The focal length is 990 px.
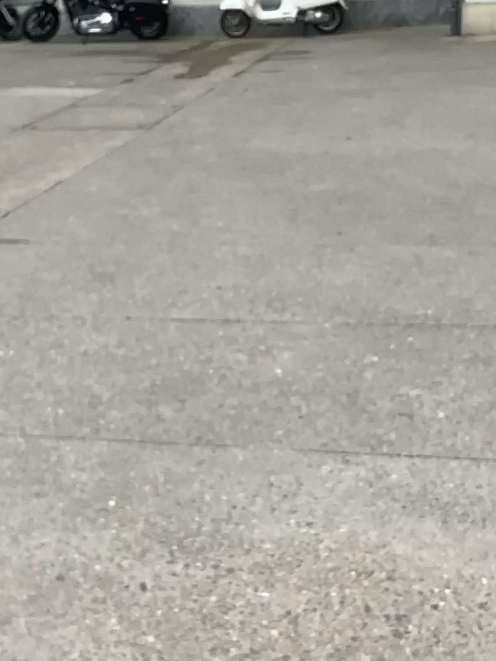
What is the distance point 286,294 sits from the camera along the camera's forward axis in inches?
178

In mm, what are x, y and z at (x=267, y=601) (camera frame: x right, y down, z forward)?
(49, 669, 2444)

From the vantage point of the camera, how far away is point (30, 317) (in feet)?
14.5

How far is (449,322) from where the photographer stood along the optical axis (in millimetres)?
4092

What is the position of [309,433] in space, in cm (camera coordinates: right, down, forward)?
(20, 34, 326)

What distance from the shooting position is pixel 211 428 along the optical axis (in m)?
3.33

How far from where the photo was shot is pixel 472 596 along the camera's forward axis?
2408 millimetres

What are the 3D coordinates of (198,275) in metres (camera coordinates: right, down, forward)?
(-0.24, -0.26, 4.82)

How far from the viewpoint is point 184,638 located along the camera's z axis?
2335 mm

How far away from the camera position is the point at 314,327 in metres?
4.13

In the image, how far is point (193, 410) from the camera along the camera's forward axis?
137 inches

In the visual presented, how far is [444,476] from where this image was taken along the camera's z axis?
2.95 m
